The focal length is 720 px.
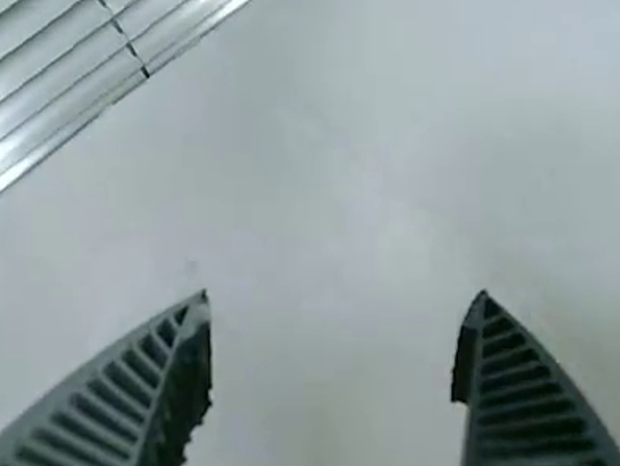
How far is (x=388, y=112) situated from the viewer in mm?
355

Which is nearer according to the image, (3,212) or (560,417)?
(560,417)

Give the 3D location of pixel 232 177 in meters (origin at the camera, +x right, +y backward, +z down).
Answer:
(-0.037, -0.345, -0.027)

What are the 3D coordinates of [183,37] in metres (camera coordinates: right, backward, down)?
(-0.071, -0.399, -0.111)

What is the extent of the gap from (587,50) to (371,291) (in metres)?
0.16

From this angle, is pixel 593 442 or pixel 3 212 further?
pixel 3 212

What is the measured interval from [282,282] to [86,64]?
16.4cm

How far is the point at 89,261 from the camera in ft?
1.12

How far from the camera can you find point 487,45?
36.8cm

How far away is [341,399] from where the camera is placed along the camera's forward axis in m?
0.31

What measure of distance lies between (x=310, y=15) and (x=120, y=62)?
0.11m

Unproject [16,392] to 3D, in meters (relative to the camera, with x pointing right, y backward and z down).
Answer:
(-0.134, -0.326, 0.073)

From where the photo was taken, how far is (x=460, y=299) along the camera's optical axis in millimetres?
318

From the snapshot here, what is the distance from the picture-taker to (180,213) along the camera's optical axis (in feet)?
1.13

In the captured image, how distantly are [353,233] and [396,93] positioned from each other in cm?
7.8

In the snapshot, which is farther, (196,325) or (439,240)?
(439,240)

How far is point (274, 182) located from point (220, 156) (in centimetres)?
3.1

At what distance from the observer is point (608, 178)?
0.33 metres

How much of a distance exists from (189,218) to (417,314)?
0.11 m

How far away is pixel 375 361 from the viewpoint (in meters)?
0.31

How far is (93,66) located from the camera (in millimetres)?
379
